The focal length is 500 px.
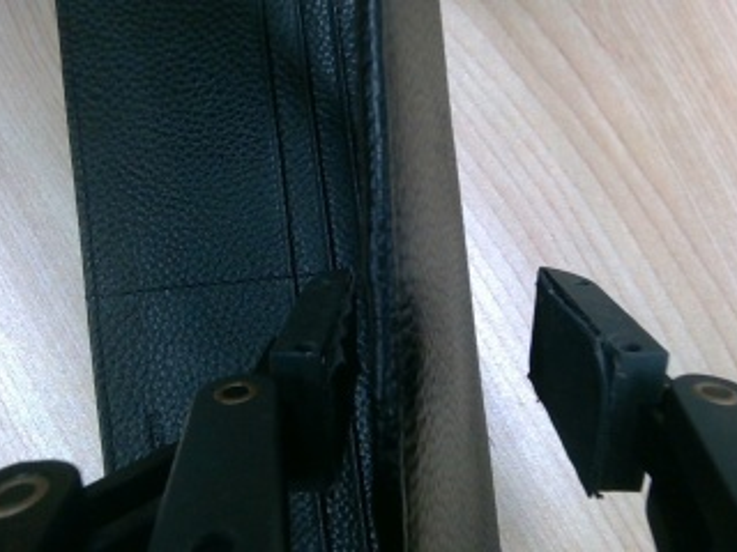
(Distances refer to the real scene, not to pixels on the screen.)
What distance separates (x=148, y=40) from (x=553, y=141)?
0.124m

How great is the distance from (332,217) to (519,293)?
0.063 metres

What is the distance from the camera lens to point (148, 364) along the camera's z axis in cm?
14.1

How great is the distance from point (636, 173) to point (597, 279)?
38 millimetres

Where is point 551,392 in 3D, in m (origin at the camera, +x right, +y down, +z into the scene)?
(0.033, 0.021, 0.087)

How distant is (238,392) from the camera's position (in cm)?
7.0

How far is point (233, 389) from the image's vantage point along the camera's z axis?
70mm

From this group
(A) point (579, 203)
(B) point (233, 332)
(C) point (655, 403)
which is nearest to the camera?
(C) point (655, 403)

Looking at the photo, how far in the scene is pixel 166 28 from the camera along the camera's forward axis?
0.145 m

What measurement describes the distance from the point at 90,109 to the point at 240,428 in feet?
0.404

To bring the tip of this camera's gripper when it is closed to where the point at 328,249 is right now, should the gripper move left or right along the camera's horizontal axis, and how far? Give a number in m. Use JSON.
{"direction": "left", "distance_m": 0.028}

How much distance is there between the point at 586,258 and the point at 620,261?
12 millimetres

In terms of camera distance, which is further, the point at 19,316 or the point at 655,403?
the point at 19,316

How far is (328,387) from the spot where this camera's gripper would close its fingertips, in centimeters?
4.8

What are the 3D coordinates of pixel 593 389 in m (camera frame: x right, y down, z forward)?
(0.033, 0.017, 0.071)

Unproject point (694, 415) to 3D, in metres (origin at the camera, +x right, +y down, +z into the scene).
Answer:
(0.040, 0.017, 0.059)

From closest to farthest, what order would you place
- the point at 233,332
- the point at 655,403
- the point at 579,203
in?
1. the point at 655,403
2. the point at 233,332
3. the point at 579,203

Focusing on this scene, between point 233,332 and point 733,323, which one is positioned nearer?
point 233,332

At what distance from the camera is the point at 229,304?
0.464 ft

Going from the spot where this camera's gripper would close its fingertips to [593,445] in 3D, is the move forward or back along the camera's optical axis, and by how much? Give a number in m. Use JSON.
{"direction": "back", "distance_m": 0.040}

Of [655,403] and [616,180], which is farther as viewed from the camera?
[616,180]

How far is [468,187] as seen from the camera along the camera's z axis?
0.509 ft

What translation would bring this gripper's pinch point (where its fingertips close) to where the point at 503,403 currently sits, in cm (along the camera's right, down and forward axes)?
(2.5, 3.3, 4.1)

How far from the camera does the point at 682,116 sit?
16.0 centimetres

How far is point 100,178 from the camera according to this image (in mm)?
144

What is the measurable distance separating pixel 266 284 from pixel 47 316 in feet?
0.206

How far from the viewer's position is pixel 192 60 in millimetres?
145
